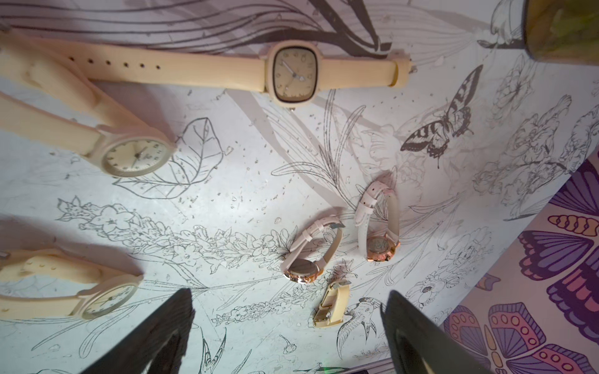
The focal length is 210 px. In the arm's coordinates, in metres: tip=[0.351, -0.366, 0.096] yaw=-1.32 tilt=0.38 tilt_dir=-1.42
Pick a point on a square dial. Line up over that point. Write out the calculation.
Square dial: pixel (293, 73)
Spot straight below the gripper: (250, 202)
Offset right in the picture ≈ 0.032 m
Offset up in the picture ≈ 0.084 m
Picture right, in the arm's axes = (cos(yaw), sin(yaw)) = (cos(-1.32), sin(-1.32)) = (0.248, -0.969)
Picture up, in the arm's axes = (-sin(yaw), cos(yaw)) = (0.969, 0.248)
Move = offset right × picture right + offset up × picture up = 0.032 × (0.248, -0.969) + 0.084 × (0.969, 0.248) = (0.089, -0.010) m
Goal = tip + move = (0.351, -0.366) + (0.089, -0.010) = (0.440, -0.376) m
Length of the move = √(0.089² + (-0.010)²) = 0.090 m
Lined up before moving (within 0.02 m)? 0.090 ≥ 0.02, so no
